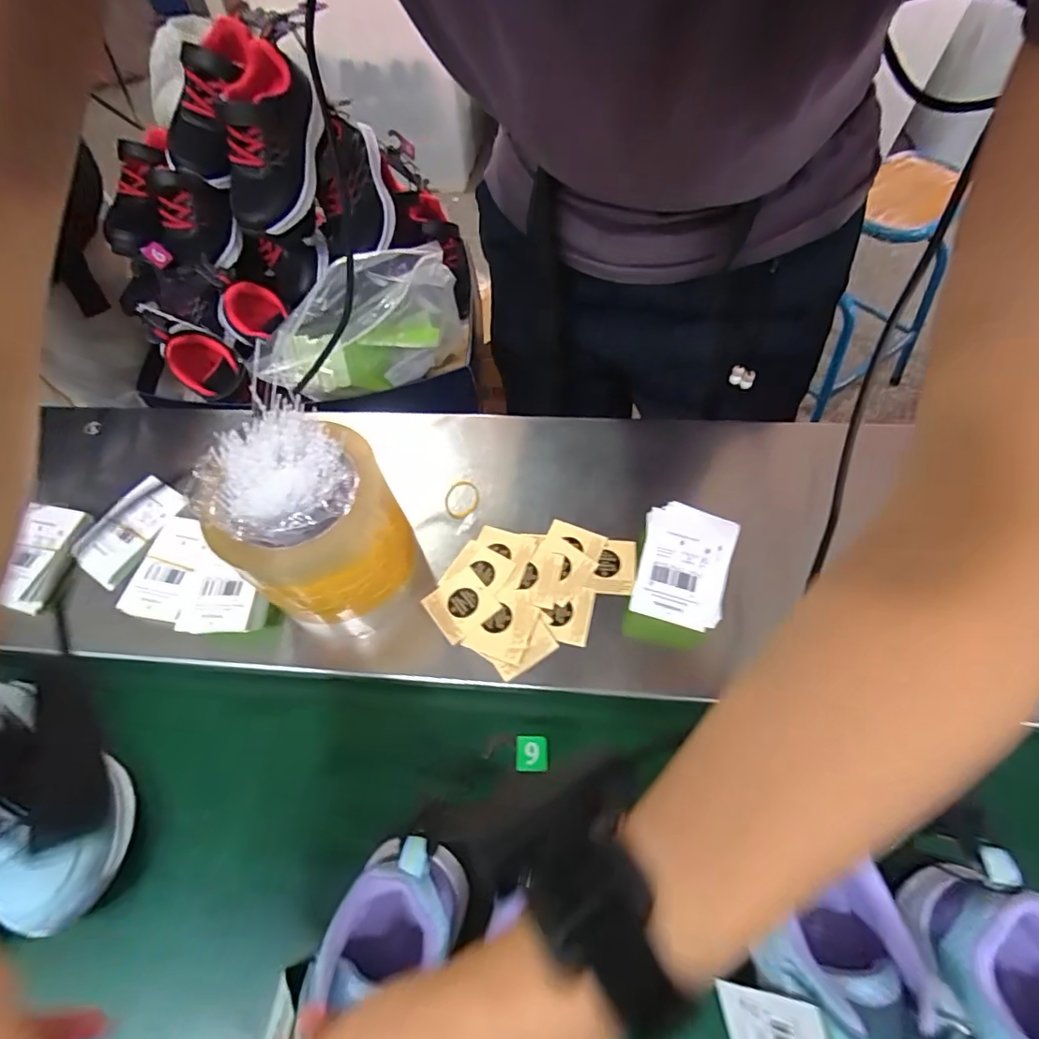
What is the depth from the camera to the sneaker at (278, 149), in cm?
49.2
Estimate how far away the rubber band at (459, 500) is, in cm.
42.2
